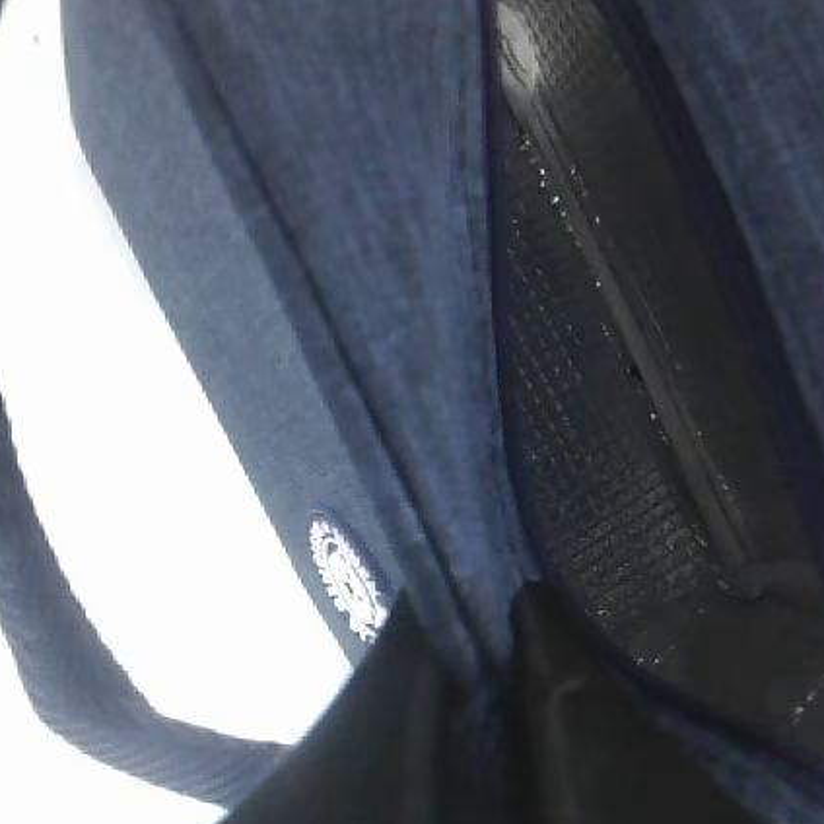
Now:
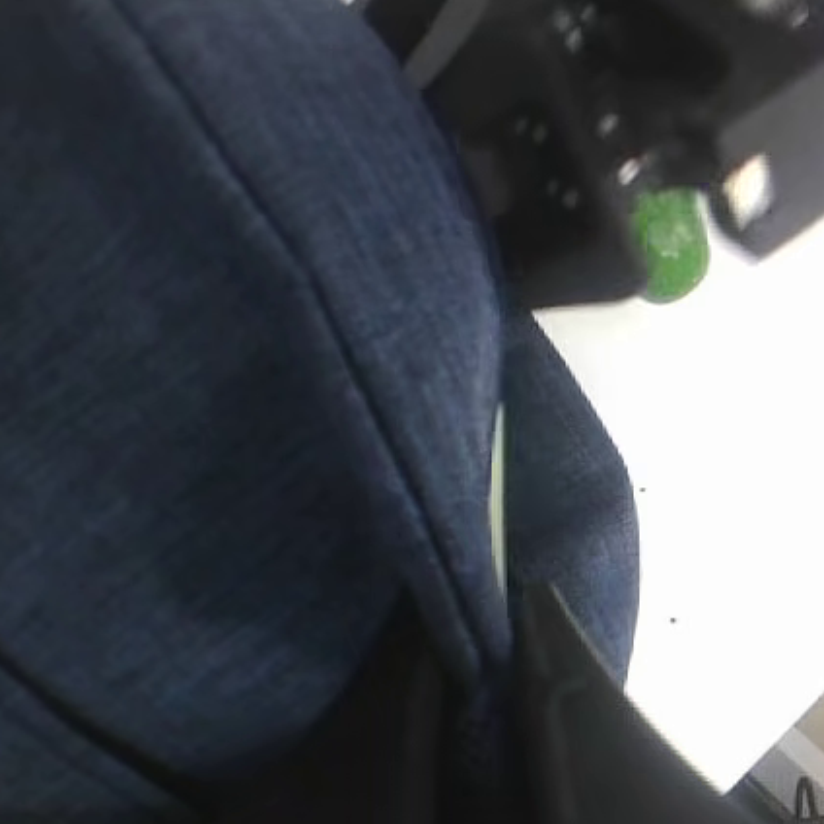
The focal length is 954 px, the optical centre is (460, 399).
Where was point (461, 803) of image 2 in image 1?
moved
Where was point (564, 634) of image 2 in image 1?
on the gripper
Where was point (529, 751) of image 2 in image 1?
on the gripper
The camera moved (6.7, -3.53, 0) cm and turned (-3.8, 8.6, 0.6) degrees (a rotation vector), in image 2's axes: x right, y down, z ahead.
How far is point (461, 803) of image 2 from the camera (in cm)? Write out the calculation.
In image 1: it moved, so can't triangulate
Estimated depth ~ 9.1 cm
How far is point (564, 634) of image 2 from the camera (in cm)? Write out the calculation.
In image 1: it moves with the camera, so can't triangulate
Estimated depth ~ 10.3 cm
